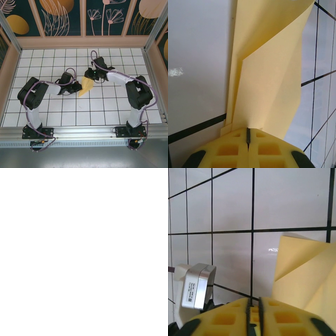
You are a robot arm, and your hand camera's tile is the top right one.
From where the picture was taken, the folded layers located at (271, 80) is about 11.1 cm away.
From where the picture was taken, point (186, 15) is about 6.1 cm away.
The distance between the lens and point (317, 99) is 22.9 cm.
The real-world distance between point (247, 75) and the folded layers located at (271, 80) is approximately 2.8 cm.
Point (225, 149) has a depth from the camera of 7.0 cm.
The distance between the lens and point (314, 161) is 24.9 cm.
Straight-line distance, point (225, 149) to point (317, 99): 19.9 cm.
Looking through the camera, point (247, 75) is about 9.0 cm away.
